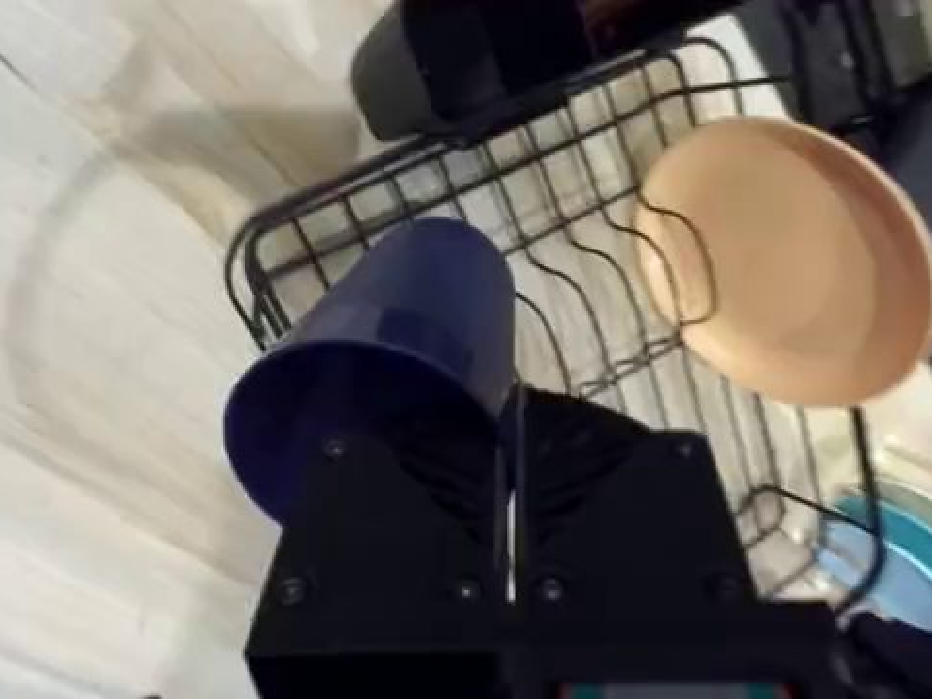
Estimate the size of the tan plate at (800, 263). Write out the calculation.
True size ≈ 17.3 cm
Edge pixels: (695, 130), (884, 391)
Apparent size = √((884 - 695)² + (391 - 130)²) = 322 px
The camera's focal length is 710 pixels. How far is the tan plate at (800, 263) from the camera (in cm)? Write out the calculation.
Distance from the camera = focal length · true size / apparent size = 710 · 17.3 / 322 = 38.1 cm
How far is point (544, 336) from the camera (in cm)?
44.6
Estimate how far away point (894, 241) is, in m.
0.350
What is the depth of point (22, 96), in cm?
30.6
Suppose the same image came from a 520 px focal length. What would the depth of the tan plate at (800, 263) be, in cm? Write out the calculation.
Distance from the camera = focal length · true size / apparent size = 520 · 17.3 / 322 = 27.9 cm
